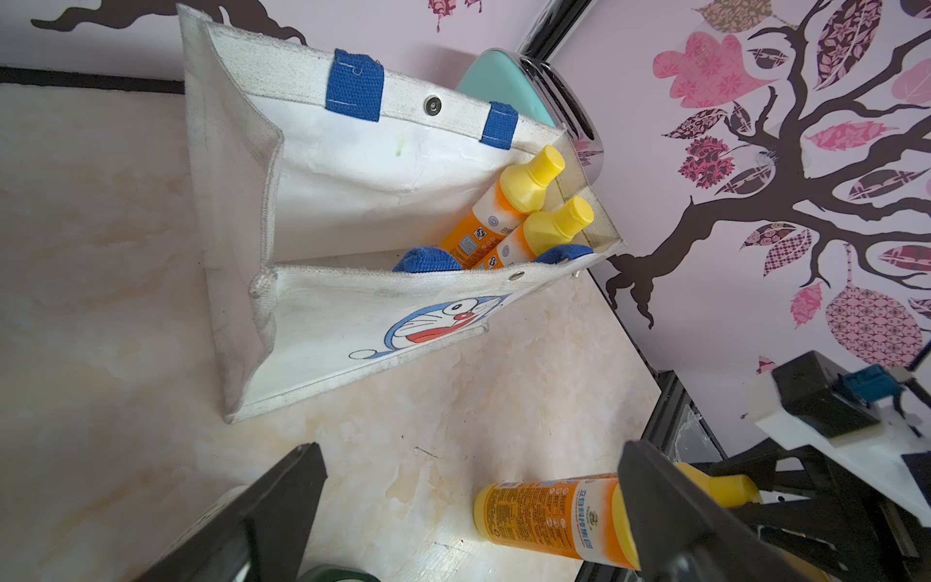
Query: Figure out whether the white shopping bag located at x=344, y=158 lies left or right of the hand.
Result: left
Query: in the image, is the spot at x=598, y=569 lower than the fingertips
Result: yes
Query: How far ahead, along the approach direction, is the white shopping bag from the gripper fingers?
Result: 0.202 m
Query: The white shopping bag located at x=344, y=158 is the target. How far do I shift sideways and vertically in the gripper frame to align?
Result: left: 0.096 m / up: 0.052 m
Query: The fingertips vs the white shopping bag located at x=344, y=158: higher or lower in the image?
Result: lower
